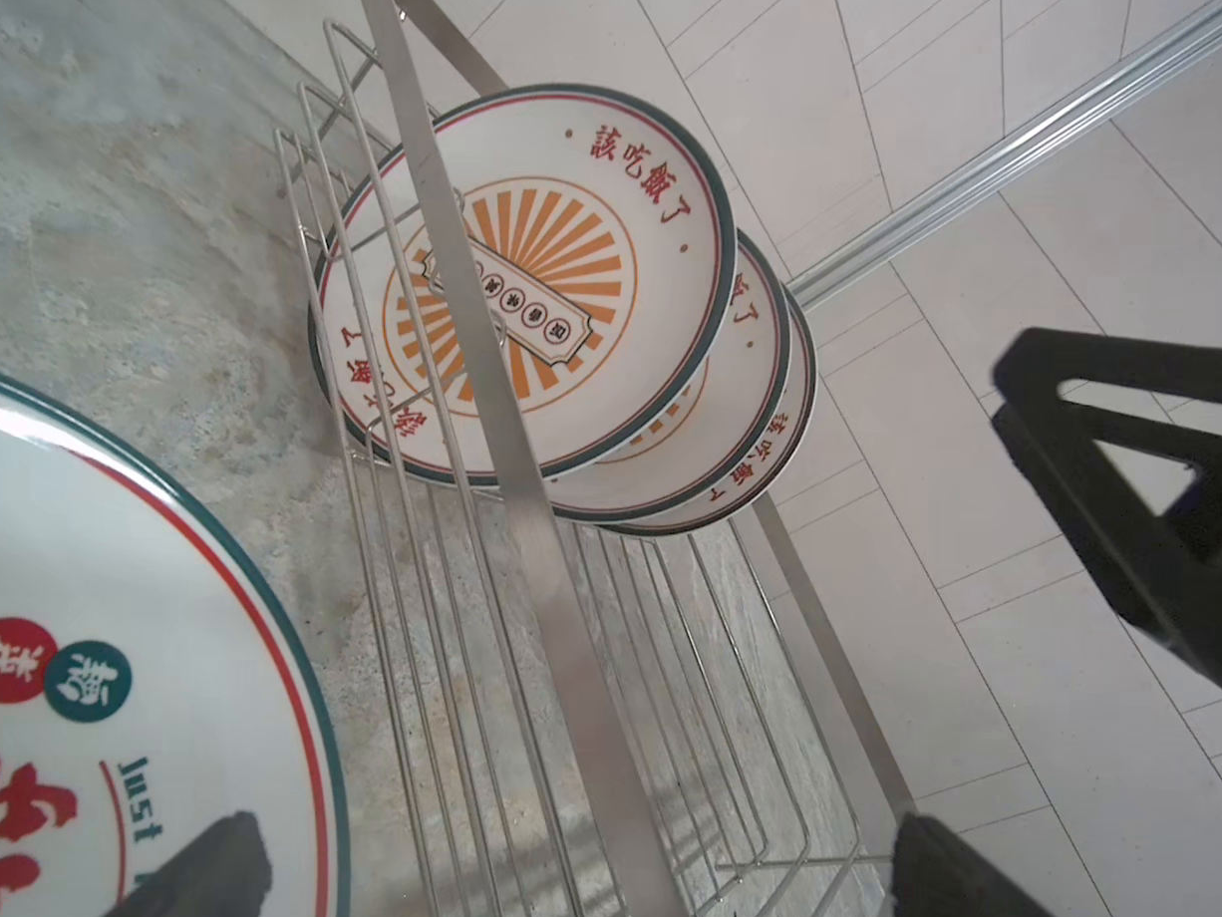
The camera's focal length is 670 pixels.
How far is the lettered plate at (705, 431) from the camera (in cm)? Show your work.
Real size: about 13.9 cm
Edges: (610, 521), (784, 298)
Apparent size = sqrt((784 - 610)^2 + (521 - 298)^2) = 283 px
Depth = focal length * real size / apparent size = 670 * 13.9 / 283 = 32.9 cm
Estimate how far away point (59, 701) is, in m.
0.152
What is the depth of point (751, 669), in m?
0.609
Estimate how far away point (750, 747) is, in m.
0.525
